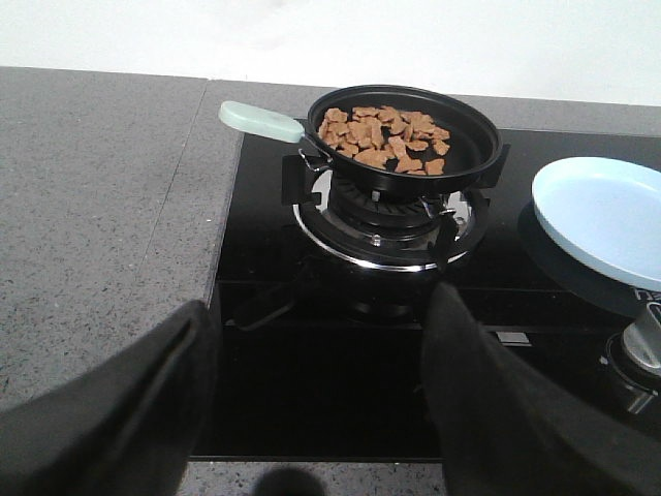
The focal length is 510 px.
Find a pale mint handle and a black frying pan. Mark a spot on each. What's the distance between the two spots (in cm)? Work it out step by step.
Pale mint handle: pixel (251, 119), depth ≈ 35.4 cm
Black frying pan: pixel (476, 145), depth ≈ 45.1 cm
Gap in the image plane ≈ 18.5 cm
Depth gap = 45.1 - 35.4 = 9.7 cm
Total distance = √(gap in the image plane² + depth gap²) = √(18.5² + 9.7²) = 20.9 cm
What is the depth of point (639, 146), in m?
0.624
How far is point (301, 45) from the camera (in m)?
0.657
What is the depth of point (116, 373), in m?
0.081
